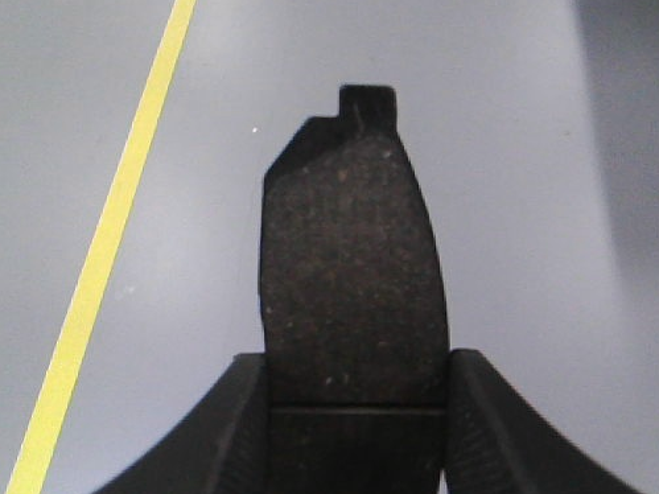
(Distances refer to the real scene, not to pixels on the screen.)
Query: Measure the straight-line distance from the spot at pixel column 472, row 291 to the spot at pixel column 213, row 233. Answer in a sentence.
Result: Measured point to point, the spot at pixel column 472, row 291 and the spot at pixel column 213, row 233 are 0.53 meters apart.
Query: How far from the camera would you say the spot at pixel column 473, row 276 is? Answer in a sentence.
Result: The spot at pixel column 473, row 276 lies at roughly 1.24 meters from the camera.
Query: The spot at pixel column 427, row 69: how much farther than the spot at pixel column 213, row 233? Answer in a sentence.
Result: Subtracting the depth of the spot at pixel column 213, row 233 from that of the spot at pixel column 427, row 69 gives 0.24 meters.
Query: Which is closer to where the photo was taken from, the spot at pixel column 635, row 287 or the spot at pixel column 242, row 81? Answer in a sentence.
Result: The spot at pixel column 635, row 287 and the spot at pixel column 242, row 81 differ in depth, and the closer of them is the spot at pixel column 635, row 287.
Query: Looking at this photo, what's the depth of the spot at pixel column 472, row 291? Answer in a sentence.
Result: The spot at pixel column 472, row 291 has a depth from the camera of 1.23 meters.
